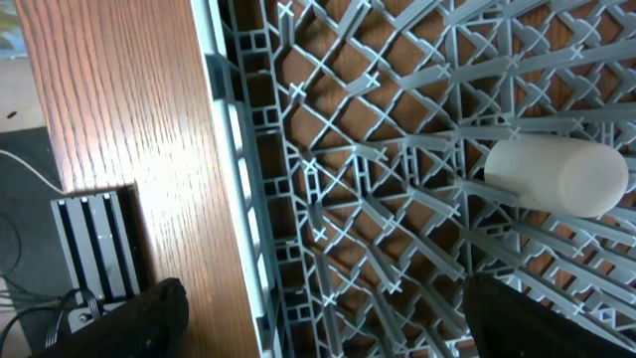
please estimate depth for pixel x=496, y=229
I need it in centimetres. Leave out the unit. 34
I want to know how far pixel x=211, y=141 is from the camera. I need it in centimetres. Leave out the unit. 31
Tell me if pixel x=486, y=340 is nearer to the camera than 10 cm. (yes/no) Yes.
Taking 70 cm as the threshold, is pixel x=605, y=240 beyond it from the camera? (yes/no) No.
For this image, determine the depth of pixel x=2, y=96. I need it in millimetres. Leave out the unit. 762
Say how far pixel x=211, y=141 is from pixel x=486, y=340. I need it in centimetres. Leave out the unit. 29
